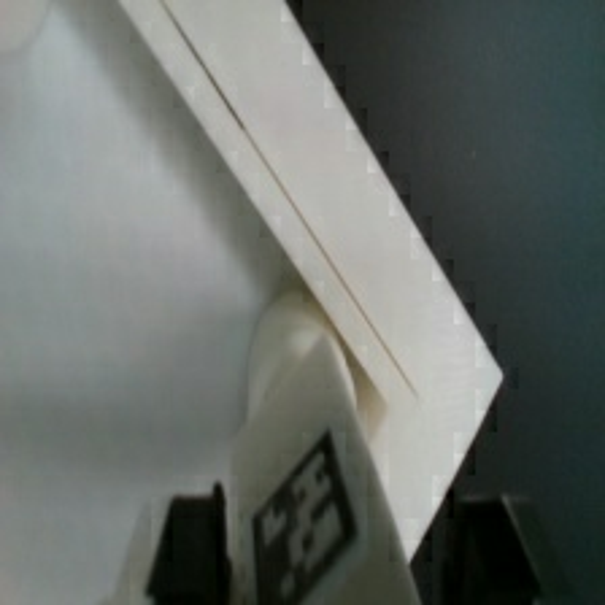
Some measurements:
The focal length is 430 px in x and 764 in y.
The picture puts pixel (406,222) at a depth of 12 cm.
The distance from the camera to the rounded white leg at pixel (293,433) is 9 cm.
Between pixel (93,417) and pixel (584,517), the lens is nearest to pixel (93,417).
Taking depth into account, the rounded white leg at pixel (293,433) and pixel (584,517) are 16 cm apart.
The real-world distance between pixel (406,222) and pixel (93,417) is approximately 11 cm.
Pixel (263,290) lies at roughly 14 cm from the camera.
